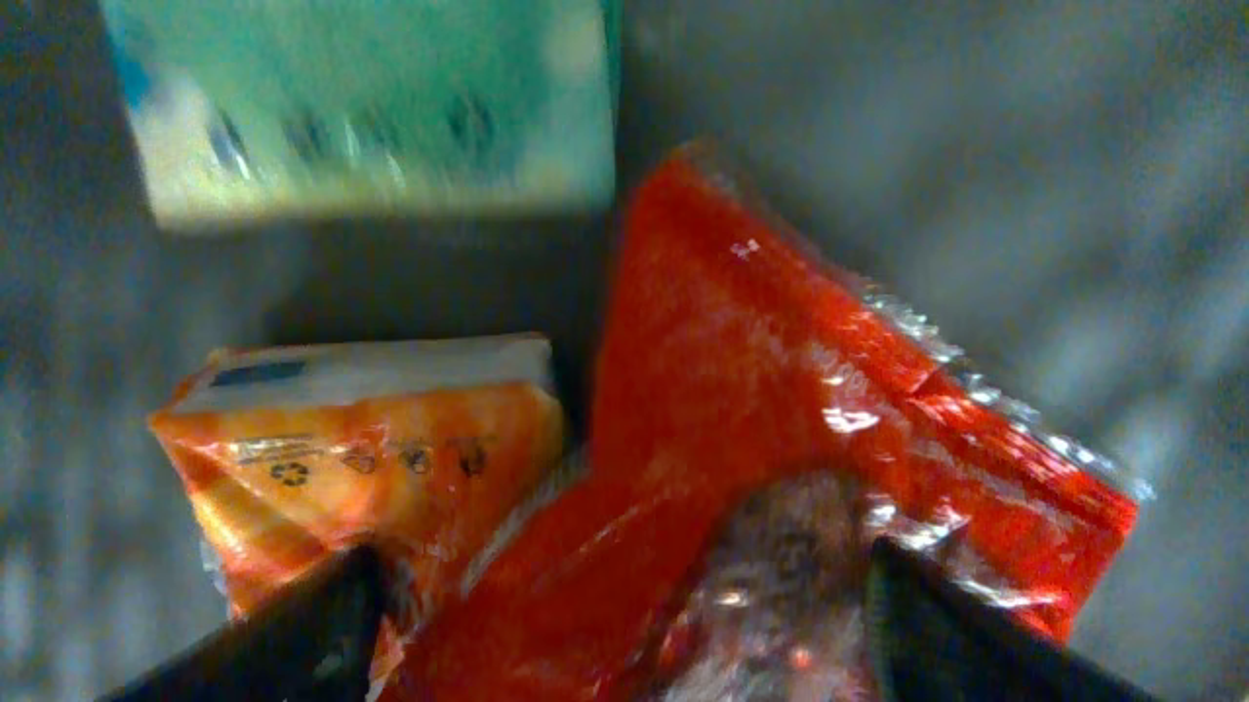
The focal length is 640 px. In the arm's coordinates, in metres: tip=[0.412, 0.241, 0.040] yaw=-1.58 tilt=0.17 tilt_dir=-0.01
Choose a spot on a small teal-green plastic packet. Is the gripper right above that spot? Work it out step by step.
Small teal-green plastic packet: pixel (422, 108)
Spot straight below the gripper: (619, 571)
Error right in the image: about -0.022 m
Error up in the image: about 0.066 m
Image right, in the arm's axes = (cos(yaw), sin(yaw)) = (cos(-1.58), sin(-1.58)) = (-0.009, -1.000)
Image up, in the arm's axes = (-sin(yaw), cos(yaw)) = (1.000, -0.009)
Move = error right * image right + error up * image up = -0.022 * (-0.009, -1.000) + 0.066 * (1.000, -0.009) = (0.066, 0.021) m
New position = tip + move = (0.412, 0.241) + (0.066, 0.021) = (0.478, 0.262) m
Length of the move = sqrt(0.066^2 + 0.021^2) = 0.069 m
Lined up (within 0.02 m)? 0.069 >= 0.02, so no
